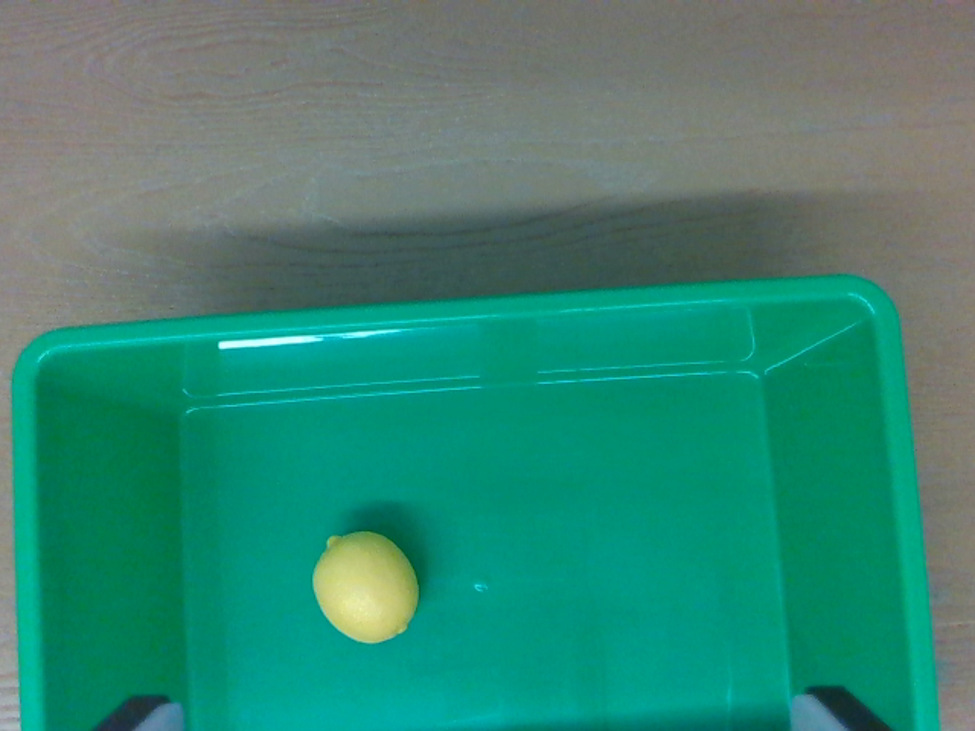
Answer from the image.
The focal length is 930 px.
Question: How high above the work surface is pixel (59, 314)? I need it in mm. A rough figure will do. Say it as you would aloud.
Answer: zero millimetres

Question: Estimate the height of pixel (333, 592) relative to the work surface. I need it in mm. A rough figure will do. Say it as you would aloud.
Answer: fifty-eight millimetres

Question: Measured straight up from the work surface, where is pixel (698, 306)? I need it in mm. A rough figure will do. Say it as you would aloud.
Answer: one hundred thirty millimetres

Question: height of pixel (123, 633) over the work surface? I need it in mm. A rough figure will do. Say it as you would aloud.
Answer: sixty-eight millimetres

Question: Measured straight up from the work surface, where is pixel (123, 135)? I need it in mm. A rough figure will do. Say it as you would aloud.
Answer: zero millimetres

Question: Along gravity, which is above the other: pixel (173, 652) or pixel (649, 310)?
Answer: pixel (649, 310)

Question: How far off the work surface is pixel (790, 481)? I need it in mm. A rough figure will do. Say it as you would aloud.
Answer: twenty-eight millimetres

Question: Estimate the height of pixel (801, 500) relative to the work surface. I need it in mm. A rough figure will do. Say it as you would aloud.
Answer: forty-one millimetres

